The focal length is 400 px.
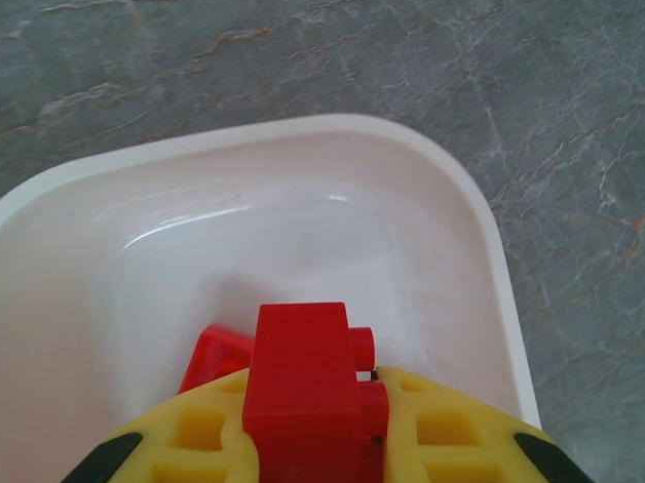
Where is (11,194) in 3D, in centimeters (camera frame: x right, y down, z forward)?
(-8.7, -1.3, 11.2)

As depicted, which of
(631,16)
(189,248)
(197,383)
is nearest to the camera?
(197,383)

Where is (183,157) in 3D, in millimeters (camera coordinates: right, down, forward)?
(-41, -25, 118)

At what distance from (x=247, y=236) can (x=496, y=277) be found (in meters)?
0.10

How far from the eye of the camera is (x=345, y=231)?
0.18m

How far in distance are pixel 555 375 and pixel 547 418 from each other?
21 mm

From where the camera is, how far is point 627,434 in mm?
195

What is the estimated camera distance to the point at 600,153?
194 mm

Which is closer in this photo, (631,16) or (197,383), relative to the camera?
(197,383)

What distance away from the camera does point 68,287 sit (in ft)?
0.51

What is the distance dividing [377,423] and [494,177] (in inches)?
6.15

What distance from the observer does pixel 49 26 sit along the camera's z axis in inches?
6.95

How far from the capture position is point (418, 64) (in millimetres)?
187

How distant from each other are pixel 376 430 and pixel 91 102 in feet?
0.60

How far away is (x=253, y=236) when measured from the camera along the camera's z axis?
17.6cm

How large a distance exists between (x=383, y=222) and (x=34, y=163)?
0.16m

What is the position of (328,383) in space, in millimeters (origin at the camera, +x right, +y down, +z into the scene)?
(1, 24, 69)

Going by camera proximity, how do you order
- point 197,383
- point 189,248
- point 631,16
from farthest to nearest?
point 631,16 > point 189,248 > point 197,383

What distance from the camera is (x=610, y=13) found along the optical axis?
0.19 metres

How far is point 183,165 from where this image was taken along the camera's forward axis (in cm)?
12.6

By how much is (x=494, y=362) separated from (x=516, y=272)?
0.232ft

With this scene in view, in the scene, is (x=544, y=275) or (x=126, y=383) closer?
(x=126, y=383)
